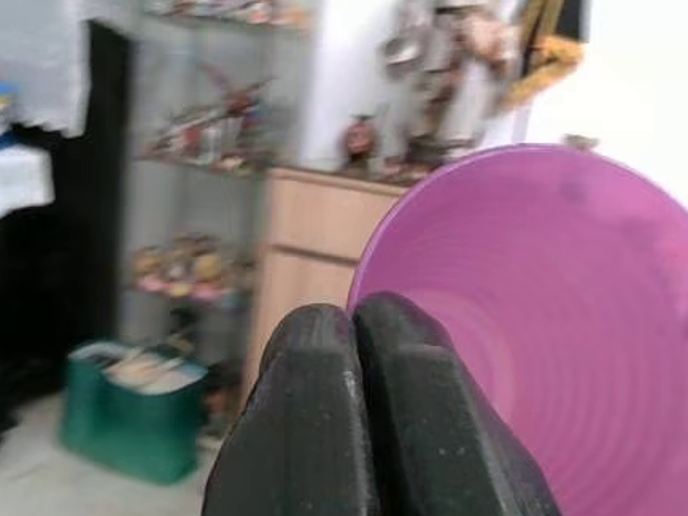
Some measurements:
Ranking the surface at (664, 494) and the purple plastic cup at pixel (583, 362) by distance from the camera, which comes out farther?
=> the purple plastic cup at pixel (583, 362)
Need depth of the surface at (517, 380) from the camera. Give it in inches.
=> around 6.3 in
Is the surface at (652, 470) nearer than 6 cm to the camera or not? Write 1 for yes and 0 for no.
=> 0
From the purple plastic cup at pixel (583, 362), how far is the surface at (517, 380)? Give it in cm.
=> around 1.7 cm
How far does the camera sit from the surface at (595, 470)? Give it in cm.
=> around 13.9 cm
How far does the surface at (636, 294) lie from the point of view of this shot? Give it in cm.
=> around 14.3 cm
